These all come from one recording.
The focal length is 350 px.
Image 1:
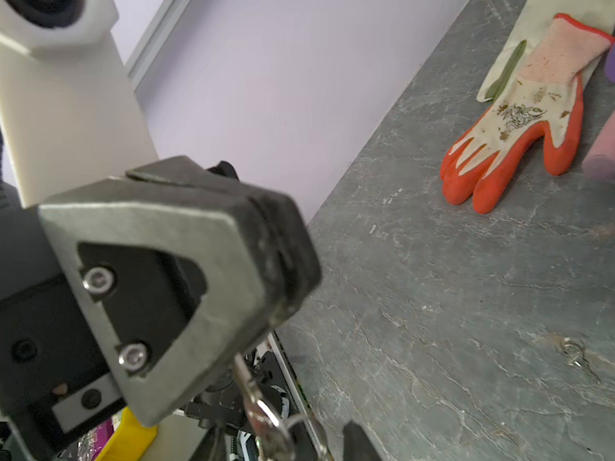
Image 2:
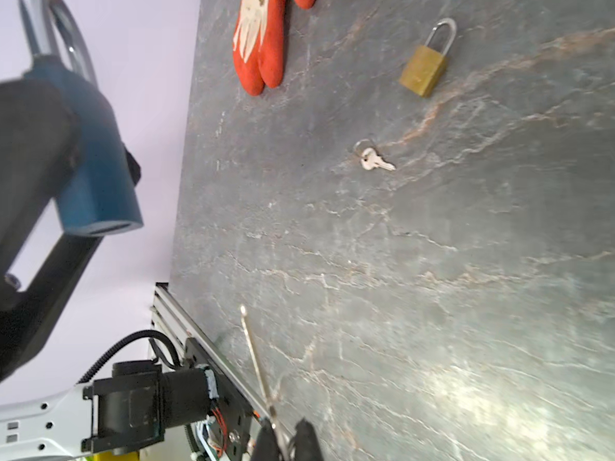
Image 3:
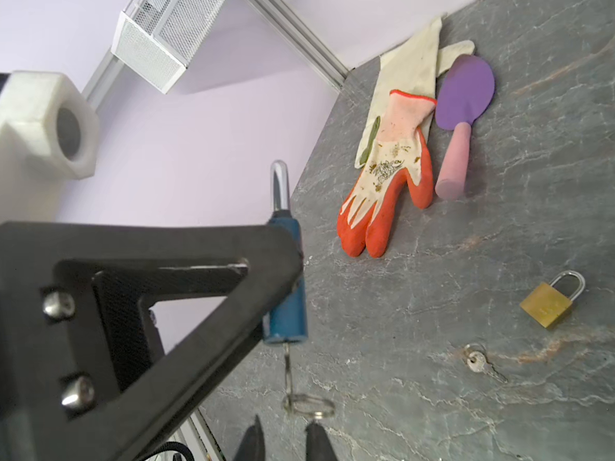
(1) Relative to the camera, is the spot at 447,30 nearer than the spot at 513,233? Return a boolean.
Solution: false
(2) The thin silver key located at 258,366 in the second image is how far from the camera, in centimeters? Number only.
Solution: 36.9
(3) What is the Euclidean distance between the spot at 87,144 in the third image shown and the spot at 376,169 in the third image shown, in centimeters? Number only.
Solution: 39.7
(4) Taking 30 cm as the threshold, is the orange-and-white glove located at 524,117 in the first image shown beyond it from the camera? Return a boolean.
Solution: true
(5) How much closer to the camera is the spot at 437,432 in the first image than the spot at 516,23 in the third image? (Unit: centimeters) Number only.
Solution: 11.1
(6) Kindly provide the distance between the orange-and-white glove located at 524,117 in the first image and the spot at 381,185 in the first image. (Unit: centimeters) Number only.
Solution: 21.2
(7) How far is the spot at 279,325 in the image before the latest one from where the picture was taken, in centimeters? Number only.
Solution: 35.4
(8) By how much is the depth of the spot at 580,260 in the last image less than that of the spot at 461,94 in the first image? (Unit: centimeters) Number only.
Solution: 28.0
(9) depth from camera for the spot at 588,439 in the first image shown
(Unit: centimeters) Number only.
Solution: 26.5
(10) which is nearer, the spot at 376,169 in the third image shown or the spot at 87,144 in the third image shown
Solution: spot at 87,144 in the third image shown
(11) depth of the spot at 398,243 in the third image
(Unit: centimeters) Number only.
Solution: 42.1
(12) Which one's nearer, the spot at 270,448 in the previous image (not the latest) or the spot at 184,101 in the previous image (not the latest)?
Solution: spot at 270,448 in the previous image (not the latest)
